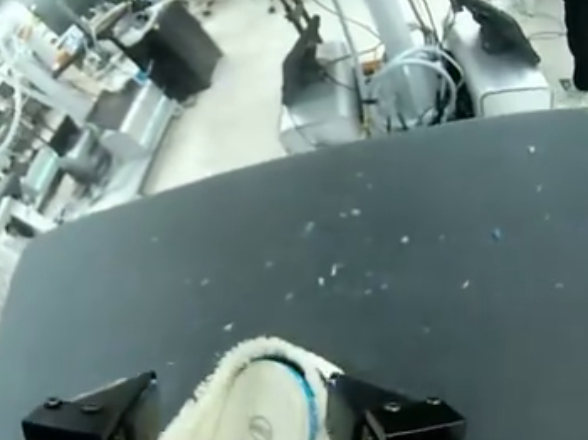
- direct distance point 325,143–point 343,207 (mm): 801
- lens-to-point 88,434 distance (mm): 58
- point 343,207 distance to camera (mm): 227
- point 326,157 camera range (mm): 256
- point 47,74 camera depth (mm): 1478
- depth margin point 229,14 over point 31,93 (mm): 1205
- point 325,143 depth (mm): 997
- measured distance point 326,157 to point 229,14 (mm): 3068
